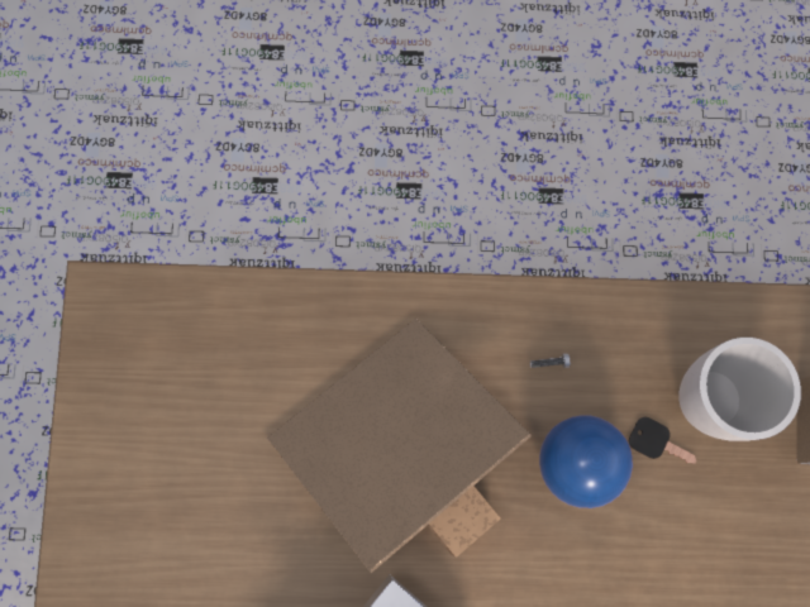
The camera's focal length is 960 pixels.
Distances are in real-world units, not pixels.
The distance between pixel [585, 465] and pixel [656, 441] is 10 cm.
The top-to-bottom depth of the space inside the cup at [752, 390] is 7 cm.
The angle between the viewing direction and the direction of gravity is 12°.
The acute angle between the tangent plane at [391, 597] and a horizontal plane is 0°.
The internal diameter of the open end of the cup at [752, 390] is 6 cm.
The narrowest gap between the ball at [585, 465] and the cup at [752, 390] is 5 cm.
